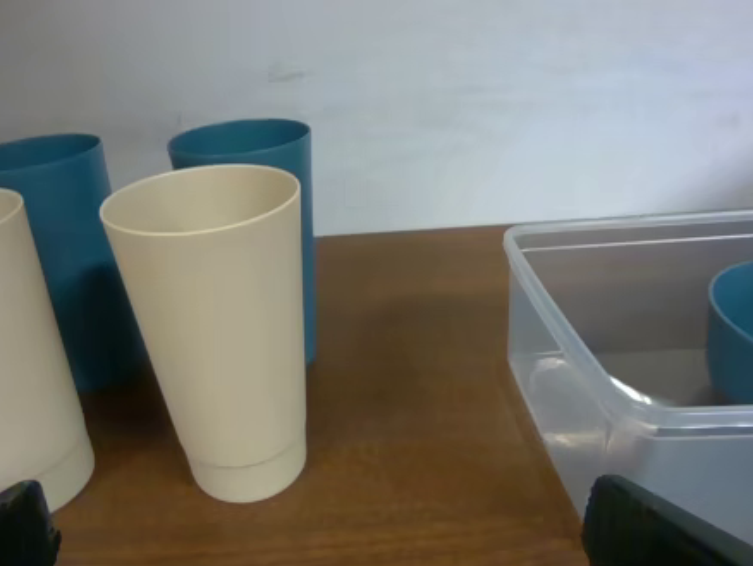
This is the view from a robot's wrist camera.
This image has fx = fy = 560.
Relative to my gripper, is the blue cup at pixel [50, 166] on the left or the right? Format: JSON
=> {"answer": "left"}
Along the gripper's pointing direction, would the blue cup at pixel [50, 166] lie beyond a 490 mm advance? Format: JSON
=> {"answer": false}
